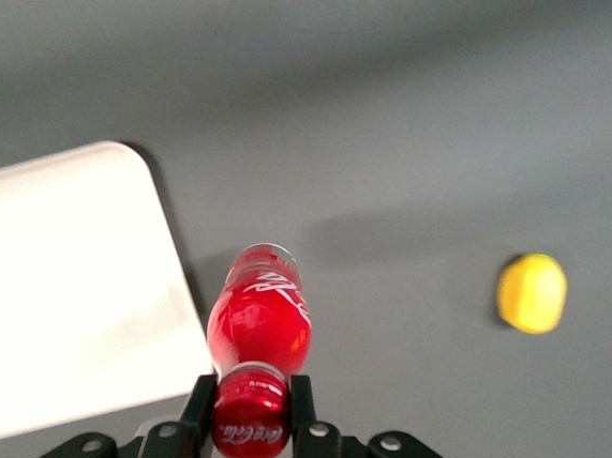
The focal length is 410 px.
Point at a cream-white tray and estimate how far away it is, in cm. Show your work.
Location: (43, 289)
Edge pixels: (8, 168), (71, 419)
Size in the image = √((71 - 8)² + (419 - 168)²) = 259 px
True size ≈ 27.0 cm
Depth = focal length · true size / size in the image = 410 · 27.0 / 259 = 42.7 cm
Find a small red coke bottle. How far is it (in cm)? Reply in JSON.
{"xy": [259, 321], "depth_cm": 18.1}
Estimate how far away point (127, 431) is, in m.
0.46
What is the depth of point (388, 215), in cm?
41.0
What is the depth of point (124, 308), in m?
0.42
